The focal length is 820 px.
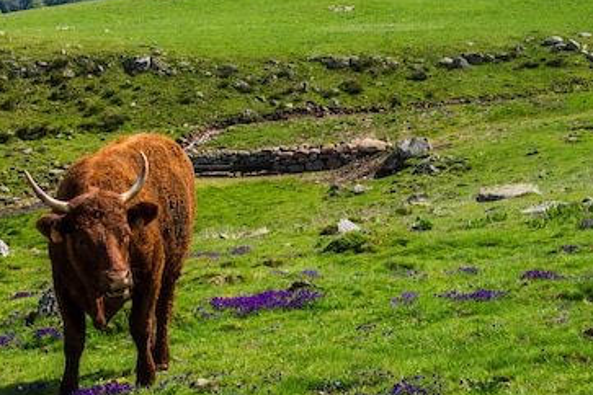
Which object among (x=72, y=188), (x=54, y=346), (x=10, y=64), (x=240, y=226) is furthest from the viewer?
(x=10, y=64)

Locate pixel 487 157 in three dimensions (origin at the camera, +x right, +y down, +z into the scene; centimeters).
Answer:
(1065, -229, 4753)

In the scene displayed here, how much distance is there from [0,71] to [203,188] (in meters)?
31.6

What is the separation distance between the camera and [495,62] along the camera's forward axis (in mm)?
78359

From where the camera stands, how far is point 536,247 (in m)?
26.4

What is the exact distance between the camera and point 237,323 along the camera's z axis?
67.0 feet

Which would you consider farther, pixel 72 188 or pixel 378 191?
pixel 378 191

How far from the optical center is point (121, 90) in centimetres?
7096

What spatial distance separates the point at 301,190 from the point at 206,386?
34.7 m

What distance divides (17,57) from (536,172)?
51.8 meters

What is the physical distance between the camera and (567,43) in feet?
266

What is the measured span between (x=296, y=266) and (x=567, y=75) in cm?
5519

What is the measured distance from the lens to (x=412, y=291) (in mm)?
21717

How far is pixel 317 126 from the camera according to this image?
63645 millimetres

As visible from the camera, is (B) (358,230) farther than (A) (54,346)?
Yes

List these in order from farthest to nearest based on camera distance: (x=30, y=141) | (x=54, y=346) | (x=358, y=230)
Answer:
(x=30, y=141) → (x=358, y=230) → (x=54, y=346)

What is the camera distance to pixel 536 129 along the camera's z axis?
53.8 metres

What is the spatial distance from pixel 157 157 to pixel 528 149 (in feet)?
119

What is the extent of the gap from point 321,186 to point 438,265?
24.1 metres

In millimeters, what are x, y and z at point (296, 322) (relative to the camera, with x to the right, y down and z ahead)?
(-20, 2989, 20166)

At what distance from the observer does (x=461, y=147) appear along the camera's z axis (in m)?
51.3

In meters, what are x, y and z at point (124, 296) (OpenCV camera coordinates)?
(-2.58, 1.49, 12.37)

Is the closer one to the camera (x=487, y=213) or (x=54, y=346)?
(x=54, y=346)
